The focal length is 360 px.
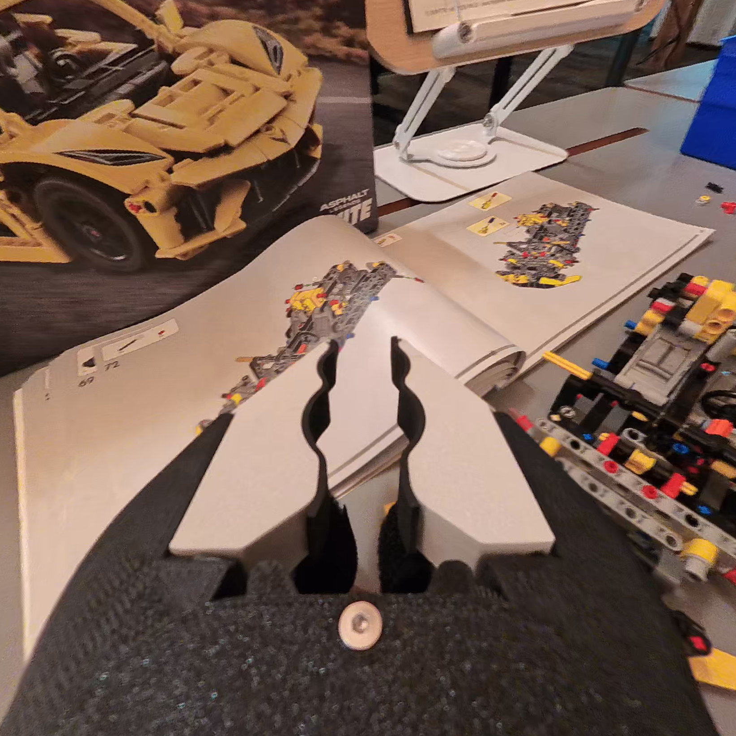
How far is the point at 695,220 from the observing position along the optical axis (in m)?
0.339

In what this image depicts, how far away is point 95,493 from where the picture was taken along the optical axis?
192 millimetres

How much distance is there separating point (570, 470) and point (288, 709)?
16.3cm

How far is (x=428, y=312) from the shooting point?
0.731 feet

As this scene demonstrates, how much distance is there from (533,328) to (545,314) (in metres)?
0.019

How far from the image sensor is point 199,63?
214 millimetres

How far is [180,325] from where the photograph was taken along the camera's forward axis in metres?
0.273

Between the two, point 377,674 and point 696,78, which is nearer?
point 377,674

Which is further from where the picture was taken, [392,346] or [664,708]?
[392,346]

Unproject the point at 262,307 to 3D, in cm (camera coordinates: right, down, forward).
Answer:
(-7.7, -4.4, 26.5)

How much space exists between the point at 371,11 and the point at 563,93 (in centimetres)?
363.0

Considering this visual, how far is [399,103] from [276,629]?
302.5cm

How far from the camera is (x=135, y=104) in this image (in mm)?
208

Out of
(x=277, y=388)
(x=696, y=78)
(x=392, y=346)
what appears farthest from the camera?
(x=696, y=78)

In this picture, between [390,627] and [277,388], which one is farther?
[277,388]

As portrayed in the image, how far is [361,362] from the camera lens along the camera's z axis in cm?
21.7

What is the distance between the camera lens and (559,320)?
0.840 feet

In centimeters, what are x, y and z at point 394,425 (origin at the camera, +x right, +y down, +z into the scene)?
(1.4, 3.1, 19.2)

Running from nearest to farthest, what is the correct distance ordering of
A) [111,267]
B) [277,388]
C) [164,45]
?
[277,388], [164,45], [111,267]

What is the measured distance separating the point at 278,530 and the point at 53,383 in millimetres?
266

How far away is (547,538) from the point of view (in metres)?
0.064

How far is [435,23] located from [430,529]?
0.362 metres

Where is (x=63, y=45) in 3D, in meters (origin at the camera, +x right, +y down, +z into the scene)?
(-0.150, -0.159, 0.182)
